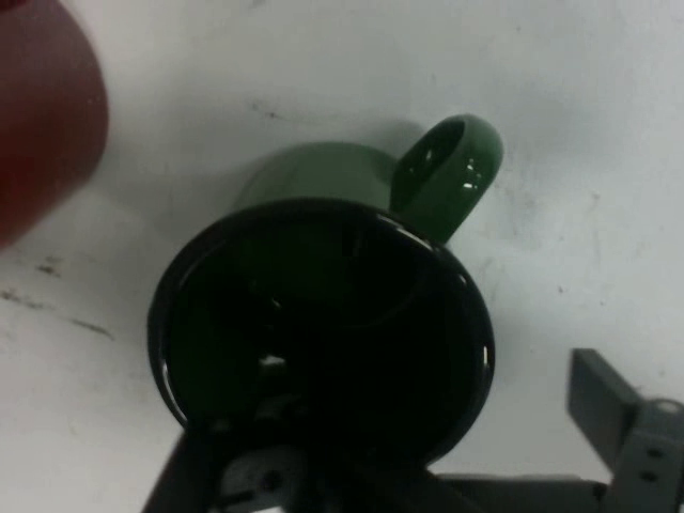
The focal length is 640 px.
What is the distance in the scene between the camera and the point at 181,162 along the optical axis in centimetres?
22.9

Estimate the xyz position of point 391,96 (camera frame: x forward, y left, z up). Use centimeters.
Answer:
(21.4, -1.6, 5.3)

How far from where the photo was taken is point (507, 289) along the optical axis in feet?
0.795

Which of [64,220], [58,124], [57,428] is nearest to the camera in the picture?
[58,124]

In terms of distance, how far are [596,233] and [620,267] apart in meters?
0.017

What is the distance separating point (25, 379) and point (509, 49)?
0.231 meters

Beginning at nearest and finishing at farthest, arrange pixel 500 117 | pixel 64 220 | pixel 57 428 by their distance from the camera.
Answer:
pixel 500 117, pixel 64 220, pixel 57 428

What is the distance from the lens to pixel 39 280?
254 mm

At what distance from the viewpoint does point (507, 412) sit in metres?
0.267

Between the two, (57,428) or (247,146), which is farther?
(57,428)

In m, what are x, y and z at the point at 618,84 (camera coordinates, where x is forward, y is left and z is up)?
(0.208, -0.088, 0.055)

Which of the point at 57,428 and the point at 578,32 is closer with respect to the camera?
the point at 578,32

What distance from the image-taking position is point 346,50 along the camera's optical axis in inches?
8.21

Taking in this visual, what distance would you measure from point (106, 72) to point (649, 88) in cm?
17.7

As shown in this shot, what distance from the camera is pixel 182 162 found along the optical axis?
0.751ft

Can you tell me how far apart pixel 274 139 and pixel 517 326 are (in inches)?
4.58

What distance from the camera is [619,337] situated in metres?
0.248

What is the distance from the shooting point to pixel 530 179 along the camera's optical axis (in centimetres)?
22.3

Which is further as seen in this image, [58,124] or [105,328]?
[105,328]

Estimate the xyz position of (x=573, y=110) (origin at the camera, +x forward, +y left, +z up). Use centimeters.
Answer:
(21.2, -7.5, 4.7)

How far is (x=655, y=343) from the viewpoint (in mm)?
249

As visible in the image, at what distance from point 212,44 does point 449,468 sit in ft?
0.648
